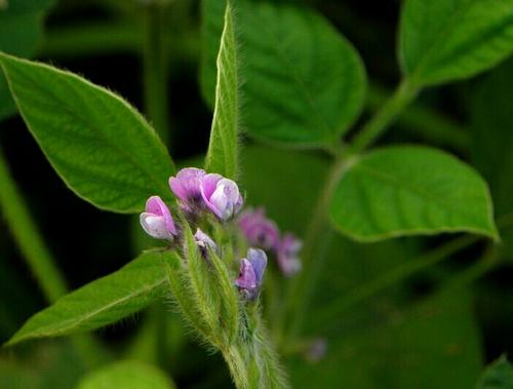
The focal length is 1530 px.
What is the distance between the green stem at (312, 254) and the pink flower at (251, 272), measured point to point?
10.5 centimetres.
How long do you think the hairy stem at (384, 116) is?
1.7 centimetres.
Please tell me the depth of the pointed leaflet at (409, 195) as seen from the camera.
28.9 centimetres.
